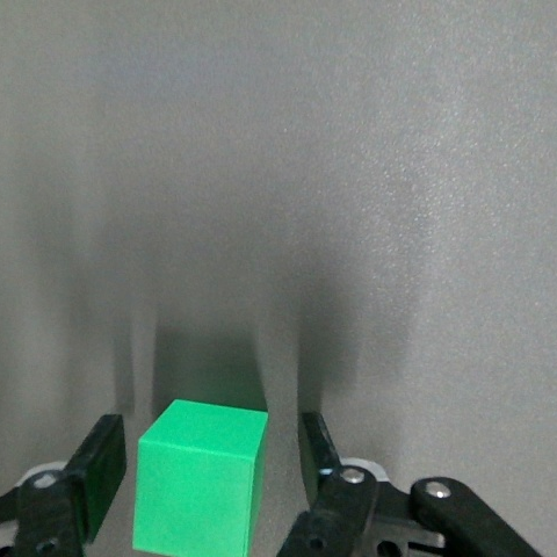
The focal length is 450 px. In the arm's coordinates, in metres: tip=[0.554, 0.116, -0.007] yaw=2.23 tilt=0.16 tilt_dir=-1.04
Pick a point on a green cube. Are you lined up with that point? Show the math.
Green cube: at (199, 487)
Spot straight below the gripper: (212, 453)
Error right in the image ≈ 0.005 m (measured parallel to the ground, though from here the point appears left of the landing spot)
Error up in the image ≈ 0.006 m (measured parallel to the ground, though from here the point appears below the landing spot)
Image right, in the arm's axes = (cos(yaw), sin(yaw)) = (cos(2.23), sin(2.23)) = (-0.612, 0.790)
Image up, in the arm's axes = (-sin(yaw), cos(yaw)) = (-0.790, -0.612)
Move = error right × image right + error up × image up = 0.005 × (-0.612, 0.790) + 0.006 × (-0.790, -0.612) = (-0.008, 0.000) m
Target = tip + move = (0.554, 0.116) + (-0.008, 0.000) = (0.546, 0.116) m
Length of the move = √((-0.008)² + 0.000²) = 0.008 m
Lined up (within 0.02 m)? 0.008 < 0.02, so yes
